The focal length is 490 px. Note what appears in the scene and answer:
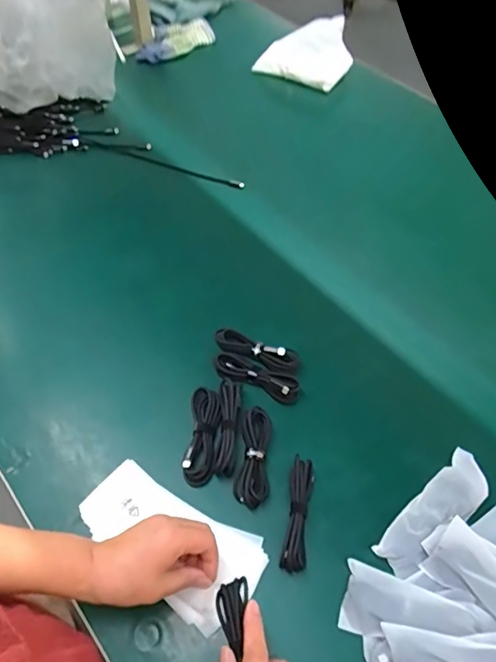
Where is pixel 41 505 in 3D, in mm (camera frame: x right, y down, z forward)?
(-221, 186, 520)

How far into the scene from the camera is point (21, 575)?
375 mm

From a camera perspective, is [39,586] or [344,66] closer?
[39,586]

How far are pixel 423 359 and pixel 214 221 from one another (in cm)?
36.8

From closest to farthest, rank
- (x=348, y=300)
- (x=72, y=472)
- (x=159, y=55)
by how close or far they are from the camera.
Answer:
(x=72, y=472), (x=348, y=300), (x=159, y=55)

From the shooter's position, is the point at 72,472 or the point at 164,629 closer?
the point at 164,629

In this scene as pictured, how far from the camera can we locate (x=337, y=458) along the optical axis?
57.6cm

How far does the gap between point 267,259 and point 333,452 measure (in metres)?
0.314

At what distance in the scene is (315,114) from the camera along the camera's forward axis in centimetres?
101.2

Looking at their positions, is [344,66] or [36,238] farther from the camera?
[344,66]

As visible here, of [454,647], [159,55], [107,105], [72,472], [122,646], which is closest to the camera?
[454,647]

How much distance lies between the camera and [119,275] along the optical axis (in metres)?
0.743

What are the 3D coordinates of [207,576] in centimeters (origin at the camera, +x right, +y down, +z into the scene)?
(-3.8, 22.8, 45.4)

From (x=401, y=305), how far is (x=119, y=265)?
17.40 inches

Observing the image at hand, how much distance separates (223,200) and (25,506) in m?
0.506

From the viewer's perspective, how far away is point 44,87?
83.1 cm

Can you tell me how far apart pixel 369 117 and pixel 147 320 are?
2.138 feet

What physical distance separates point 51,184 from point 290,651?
0.786 m

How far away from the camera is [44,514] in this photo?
515 millimetres

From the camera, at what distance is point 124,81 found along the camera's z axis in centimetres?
106.9

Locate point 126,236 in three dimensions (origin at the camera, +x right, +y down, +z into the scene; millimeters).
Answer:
(-189, -146, 755)

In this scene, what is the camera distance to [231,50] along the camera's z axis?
3.520ft

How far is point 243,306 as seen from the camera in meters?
0.730
